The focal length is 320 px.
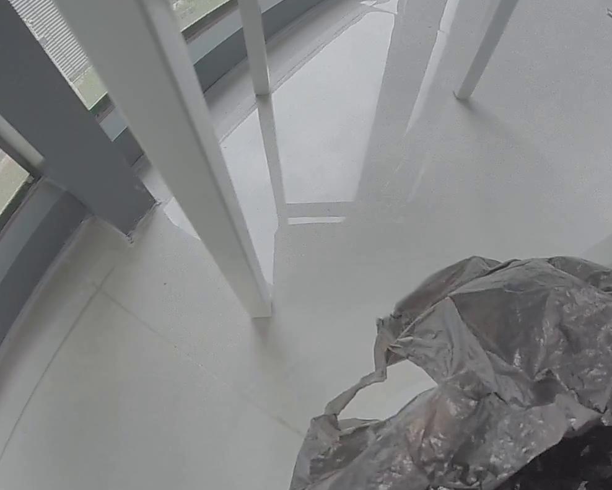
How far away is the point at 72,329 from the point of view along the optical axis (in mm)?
346

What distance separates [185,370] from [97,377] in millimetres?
120

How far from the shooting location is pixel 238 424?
0.30 metres

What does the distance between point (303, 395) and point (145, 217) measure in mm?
314

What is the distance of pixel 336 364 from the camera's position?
1.096 ft

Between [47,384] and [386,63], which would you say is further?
[386,63]

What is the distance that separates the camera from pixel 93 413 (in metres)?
0.30

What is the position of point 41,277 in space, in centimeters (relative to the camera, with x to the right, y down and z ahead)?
(-36.8, 2.4, 36.5)

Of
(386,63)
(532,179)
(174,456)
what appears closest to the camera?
(174,456)

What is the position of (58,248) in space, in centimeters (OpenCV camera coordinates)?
(-34.2, -1.4, 38.0)

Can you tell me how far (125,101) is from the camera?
101mm

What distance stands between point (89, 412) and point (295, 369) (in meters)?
0.26

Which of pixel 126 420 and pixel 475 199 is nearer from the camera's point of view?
pixel 126 420

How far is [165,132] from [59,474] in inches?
16.94

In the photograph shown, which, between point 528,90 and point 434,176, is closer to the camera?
point 434,176

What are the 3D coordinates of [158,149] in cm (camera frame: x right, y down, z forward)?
(-5.8, -4.1, 12.5)

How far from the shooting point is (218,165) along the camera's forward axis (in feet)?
0.49

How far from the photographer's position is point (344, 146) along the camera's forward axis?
18.50 inches

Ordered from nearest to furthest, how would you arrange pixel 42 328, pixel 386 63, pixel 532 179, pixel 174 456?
pixel 174 456 → pixel 42 328 → pixel 532 179 → pixel 386 63

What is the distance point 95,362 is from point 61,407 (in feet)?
0.26

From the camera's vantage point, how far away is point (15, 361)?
12.69 inches

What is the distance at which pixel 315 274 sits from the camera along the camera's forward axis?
1.251 feet

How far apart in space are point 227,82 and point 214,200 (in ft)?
1.52
